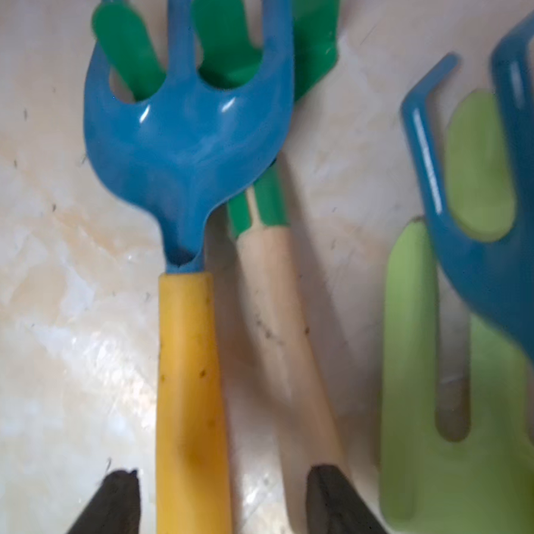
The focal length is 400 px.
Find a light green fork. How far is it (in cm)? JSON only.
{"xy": [440, 447], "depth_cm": 12.5}
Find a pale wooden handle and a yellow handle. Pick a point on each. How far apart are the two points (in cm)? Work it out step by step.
Pale wooden handle: at (280, 292), depth: about 12.3 cm
Yellow handle: at (190, 392), depth: about 11.8 cm
Difference in the image plane: about 3.9 cm
Depth difference = 12.3 - 11.8 = 0.5 cm
Distance = sqrt(difference in the image plane^2 + depth difference^2) = sqrt(3.9^2 + 0.5^2) = 3.9 cm
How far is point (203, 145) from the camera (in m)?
0.126
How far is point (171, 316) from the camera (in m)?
0.121
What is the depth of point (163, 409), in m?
0.121
